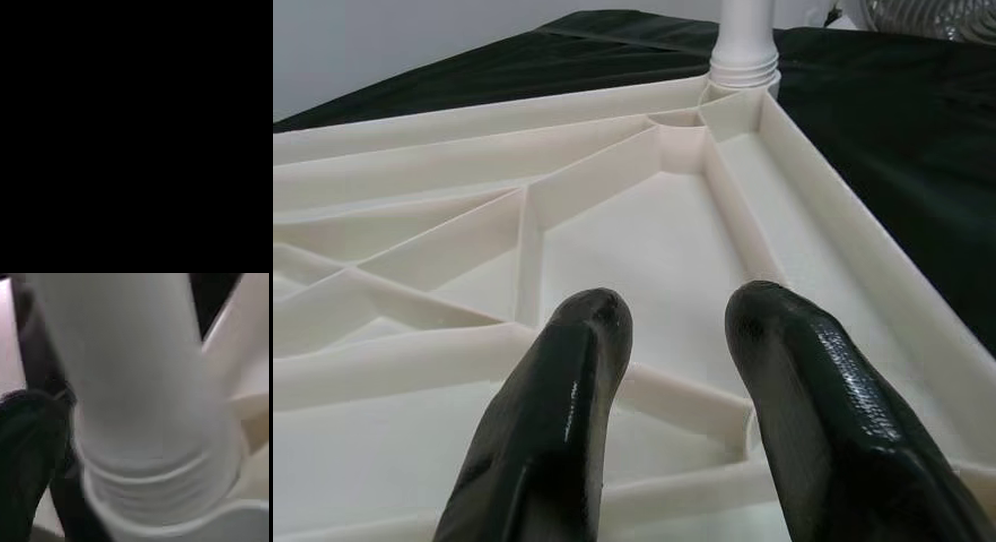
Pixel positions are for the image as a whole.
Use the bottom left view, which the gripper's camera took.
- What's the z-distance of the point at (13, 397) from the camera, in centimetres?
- 9.5 cm
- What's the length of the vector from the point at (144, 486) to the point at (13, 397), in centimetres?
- 7.5 cm
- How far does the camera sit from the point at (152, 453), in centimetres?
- 15.3 cm
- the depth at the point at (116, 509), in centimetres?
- 17.3 cm
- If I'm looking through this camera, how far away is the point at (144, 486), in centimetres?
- 16.0 cm
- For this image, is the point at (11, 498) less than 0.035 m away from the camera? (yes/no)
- No
